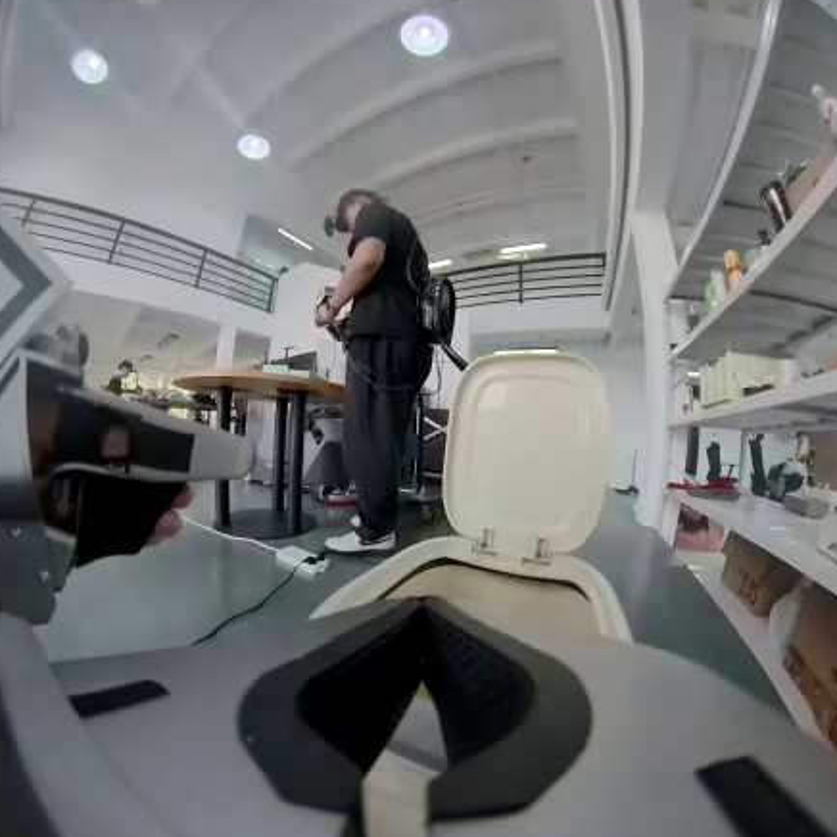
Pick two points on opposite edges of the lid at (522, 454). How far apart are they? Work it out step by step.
Actual size ≈ 18.5 cm
Opposite edges: (446, 452), (604, 457)
Apparent size = √((604 - 446)² + (457 - 452)²) = 158 px
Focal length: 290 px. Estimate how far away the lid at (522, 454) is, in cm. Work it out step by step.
Distance from the camera = focal length × actual size / apparent size = 290 × 18.5 / 158 = 34.0 cm
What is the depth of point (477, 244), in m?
5.852
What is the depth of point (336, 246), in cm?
553.1
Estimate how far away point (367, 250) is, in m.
0.954
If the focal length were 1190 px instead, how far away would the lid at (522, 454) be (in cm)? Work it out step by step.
Distance from the camera = focal length × actual size / apparent size = 1190 × 18.5 / 158 = 139.3 cm
